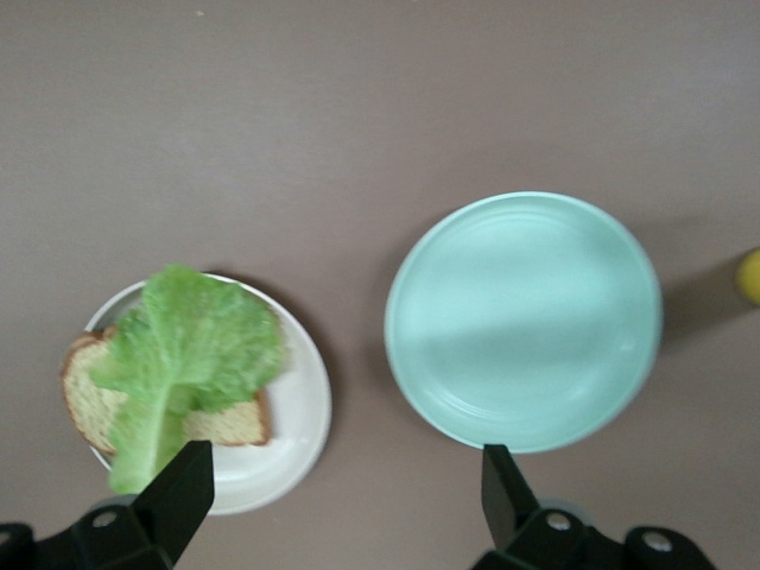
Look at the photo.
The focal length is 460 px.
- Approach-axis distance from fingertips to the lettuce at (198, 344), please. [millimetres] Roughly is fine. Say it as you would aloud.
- one hundred sixty-one millimetres
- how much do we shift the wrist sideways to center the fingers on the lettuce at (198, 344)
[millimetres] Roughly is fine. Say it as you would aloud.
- left by one hundred seventeen millimetres
